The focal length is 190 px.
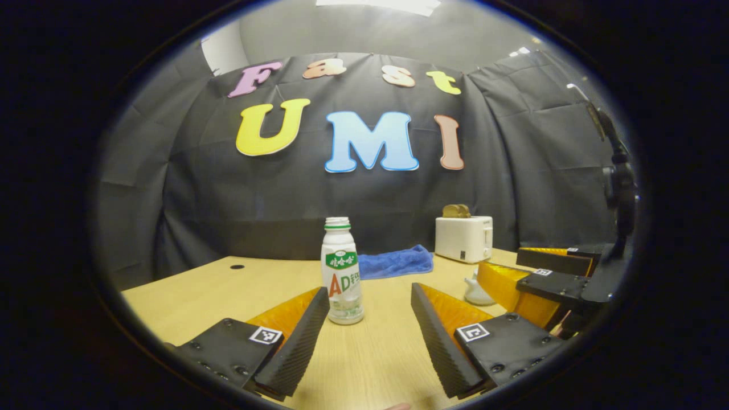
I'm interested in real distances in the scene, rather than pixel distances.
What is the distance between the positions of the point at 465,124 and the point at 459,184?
0.42m

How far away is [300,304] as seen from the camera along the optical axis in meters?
0.11

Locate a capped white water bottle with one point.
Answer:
(342,271)

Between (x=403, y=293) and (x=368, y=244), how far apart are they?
1.176 ft

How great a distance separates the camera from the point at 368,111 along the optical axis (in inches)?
28.99

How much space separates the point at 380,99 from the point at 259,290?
98.6 centimetres

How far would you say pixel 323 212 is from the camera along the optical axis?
2.329 ft

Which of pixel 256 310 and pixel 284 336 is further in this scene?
pixel 256 310

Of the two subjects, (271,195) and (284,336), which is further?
(271,195)

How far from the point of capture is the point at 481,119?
82.6 cm

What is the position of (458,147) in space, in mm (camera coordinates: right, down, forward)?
(467, -363, 823)

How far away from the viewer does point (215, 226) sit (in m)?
0.64

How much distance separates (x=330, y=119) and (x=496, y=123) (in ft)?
3.15

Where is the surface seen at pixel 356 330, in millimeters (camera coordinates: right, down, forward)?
(-20, 240, 253)

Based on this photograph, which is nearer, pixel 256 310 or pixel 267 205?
pixel 256 310

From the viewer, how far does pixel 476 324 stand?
0.06m

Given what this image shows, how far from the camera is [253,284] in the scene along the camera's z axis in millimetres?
413

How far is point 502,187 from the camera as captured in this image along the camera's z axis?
2.550ft
